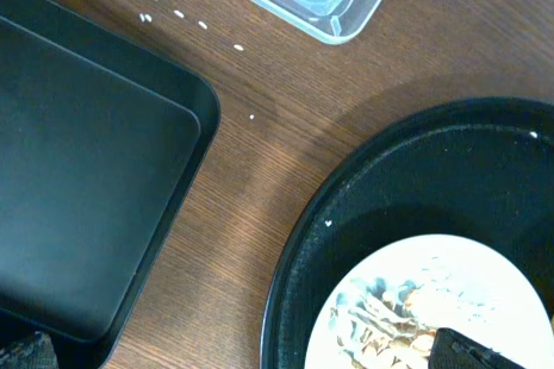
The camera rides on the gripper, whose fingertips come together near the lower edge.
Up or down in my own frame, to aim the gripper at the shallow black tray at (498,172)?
Down.
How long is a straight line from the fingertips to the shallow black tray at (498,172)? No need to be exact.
29 cm.
